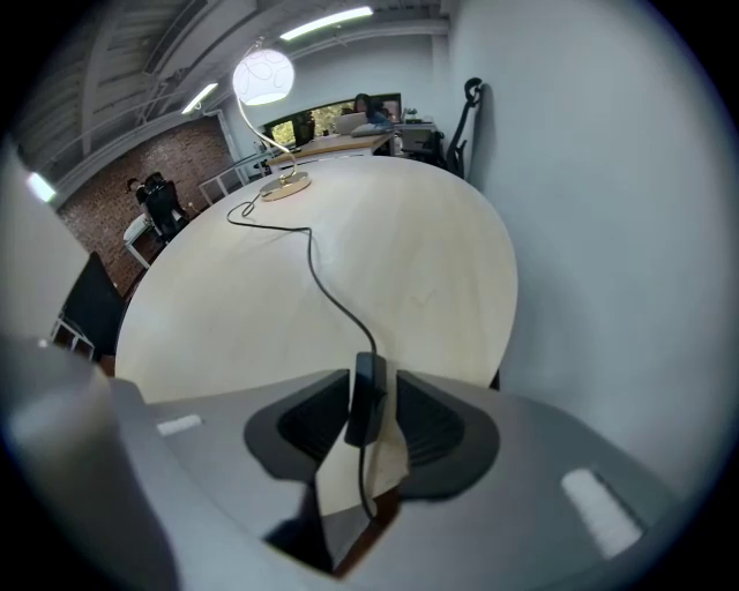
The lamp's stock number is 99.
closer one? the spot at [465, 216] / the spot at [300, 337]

the spot at [300, 337]

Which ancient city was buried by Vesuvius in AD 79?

Pompeii was buried when Vesuvius erupted in AD 79.

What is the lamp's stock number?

It is 99.

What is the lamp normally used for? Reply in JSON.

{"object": "lamp", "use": "lighting up a table or room"}

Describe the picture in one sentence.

A gripper holds a black piece on the cord of a lit table lamp that stands on a pale wooden table, in an office with a brick wall and people in the background.

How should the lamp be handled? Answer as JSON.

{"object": "lamp", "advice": "Lift it by the base or stem, avoid knocking the shade, and don't pull on the cord."}

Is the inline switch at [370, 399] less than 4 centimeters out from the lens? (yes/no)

no

